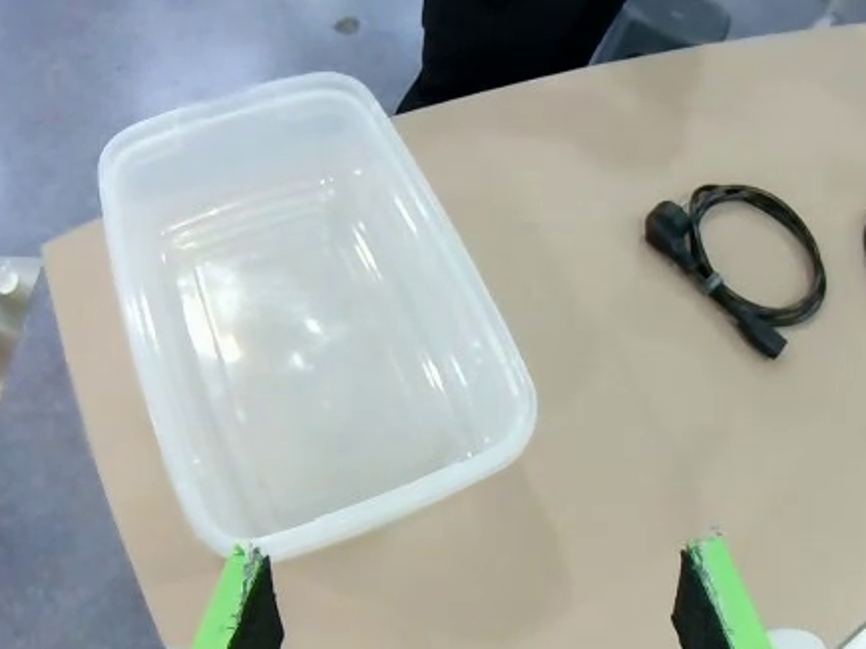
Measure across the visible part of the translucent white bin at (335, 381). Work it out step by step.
Physical size: about 21.2 cm
Opposite edges: (135, 366), (466, 256)
Apparent size = sqrt((466 - 135)^2 + (366 - 256)^2) = 349 px
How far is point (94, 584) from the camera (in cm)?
122.4
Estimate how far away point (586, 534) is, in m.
0.50
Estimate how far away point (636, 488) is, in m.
0.52
